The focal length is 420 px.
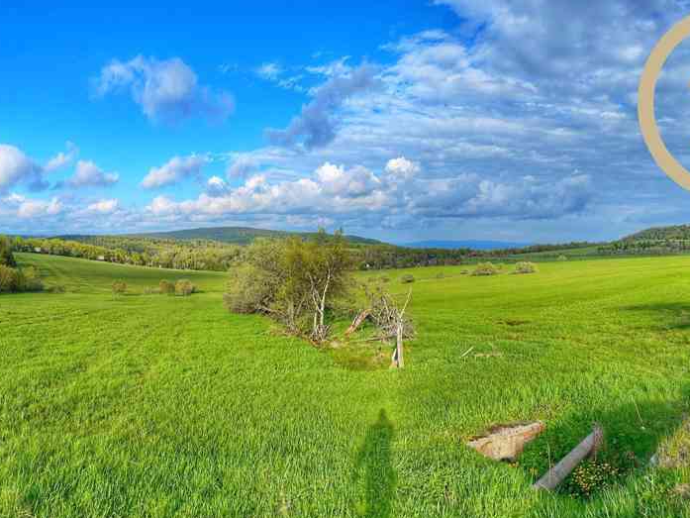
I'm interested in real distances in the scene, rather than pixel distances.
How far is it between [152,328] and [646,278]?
7162cm

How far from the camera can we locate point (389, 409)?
15.2 meters

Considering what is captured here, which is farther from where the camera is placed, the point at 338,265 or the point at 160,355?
the point at 338,265

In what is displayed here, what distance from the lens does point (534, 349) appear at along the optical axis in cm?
2686

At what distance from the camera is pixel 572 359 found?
76.0 feet

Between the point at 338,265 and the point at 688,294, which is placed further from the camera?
the point at 688,294

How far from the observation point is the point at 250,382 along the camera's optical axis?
19116 millimetres

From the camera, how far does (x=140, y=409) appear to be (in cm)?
1351

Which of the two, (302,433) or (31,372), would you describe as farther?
(31,372)

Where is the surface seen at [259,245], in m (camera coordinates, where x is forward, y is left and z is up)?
(50.51, 10.37, 1.55)

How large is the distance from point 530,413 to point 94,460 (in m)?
11.7

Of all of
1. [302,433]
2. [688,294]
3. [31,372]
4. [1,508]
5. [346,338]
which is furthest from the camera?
[688,294]

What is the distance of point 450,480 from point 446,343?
24.8 m

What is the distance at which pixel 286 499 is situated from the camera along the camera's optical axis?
6992 mm

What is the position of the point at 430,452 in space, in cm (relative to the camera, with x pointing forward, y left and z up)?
(989, -201, -461)

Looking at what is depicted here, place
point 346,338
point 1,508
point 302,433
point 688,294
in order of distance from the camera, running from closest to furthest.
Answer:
point 1,508 < point 302,433 < point 346,338 < point 688,294

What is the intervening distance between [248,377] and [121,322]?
3219 cm

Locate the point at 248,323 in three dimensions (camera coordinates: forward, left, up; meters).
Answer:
(46.14, 10.75, -7.27)

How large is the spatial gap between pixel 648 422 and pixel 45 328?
42.3 meters

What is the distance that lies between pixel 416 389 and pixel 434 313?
119 ft

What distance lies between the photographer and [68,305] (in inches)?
2423

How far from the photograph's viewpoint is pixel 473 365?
2181cm

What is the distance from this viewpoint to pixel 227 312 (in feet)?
191
